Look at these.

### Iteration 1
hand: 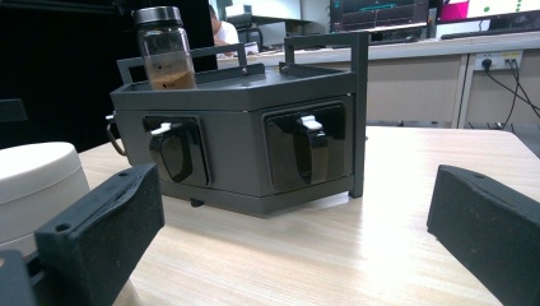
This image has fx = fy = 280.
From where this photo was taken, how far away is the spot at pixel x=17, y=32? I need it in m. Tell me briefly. That's 1.10 m.

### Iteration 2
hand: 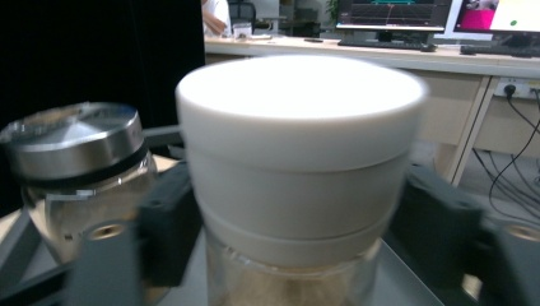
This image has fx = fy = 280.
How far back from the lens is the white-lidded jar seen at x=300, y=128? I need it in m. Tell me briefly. I'd estimate 0.05 m.
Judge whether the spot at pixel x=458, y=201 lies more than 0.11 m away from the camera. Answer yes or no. No.
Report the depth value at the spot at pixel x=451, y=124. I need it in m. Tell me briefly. I'd say 1.38 m.
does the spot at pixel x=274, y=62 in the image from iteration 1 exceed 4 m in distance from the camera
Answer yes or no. No.
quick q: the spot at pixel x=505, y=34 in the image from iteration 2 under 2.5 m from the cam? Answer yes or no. Yes.
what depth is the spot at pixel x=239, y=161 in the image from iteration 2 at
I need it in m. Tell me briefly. It's roughly 0.06 m from the lens.
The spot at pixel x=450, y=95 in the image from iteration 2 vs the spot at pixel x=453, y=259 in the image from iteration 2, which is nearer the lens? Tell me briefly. The nearer one is the spot at pixel x=453, y=259 in the image from iteration 2.
